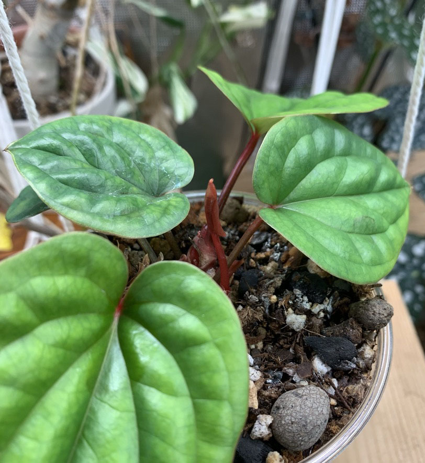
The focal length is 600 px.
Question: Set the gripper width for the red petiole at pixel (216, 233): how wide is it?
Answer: 0.6 cm

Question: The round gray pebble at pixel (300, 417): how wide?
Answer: 2.0 cm

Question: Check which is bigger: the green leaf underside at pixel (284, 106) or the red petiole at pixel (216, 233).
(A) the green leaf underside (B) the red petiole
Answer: A

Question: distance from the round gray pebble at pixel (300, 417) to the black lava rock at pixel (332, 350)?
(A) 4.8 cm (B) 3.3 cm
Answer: B

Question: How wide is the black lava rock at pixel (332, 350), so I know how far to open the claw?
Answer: 1.1 cm

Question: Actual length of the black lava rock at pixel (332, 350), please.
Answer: 2.1 cm

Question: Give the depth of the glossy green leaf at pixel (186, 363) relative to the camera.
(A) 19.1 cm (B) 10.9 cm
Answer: A

